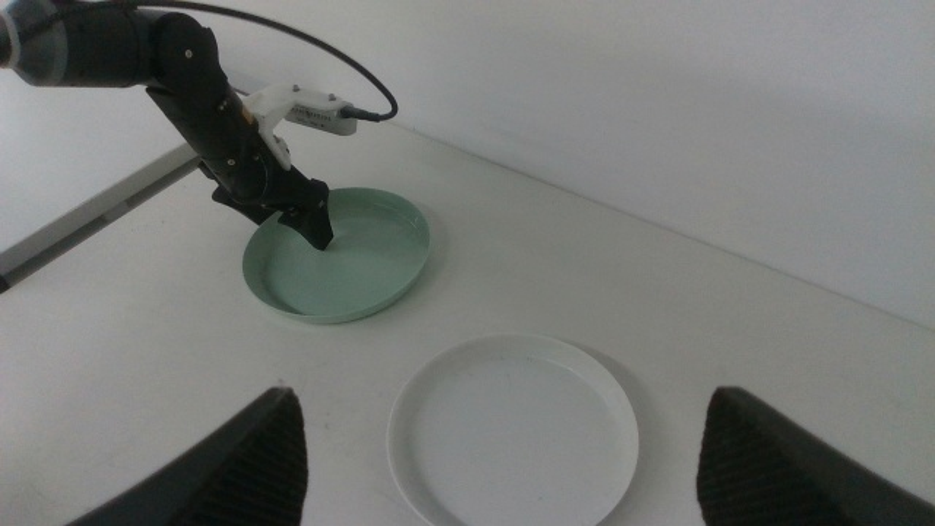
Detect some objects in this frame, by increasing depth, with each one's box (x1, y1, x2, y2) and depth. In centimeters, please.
- white plate: [387, 335, 638, 526]; 51.8 cm
- green plate: [243, 188, 430, 324]; 66.3 cm

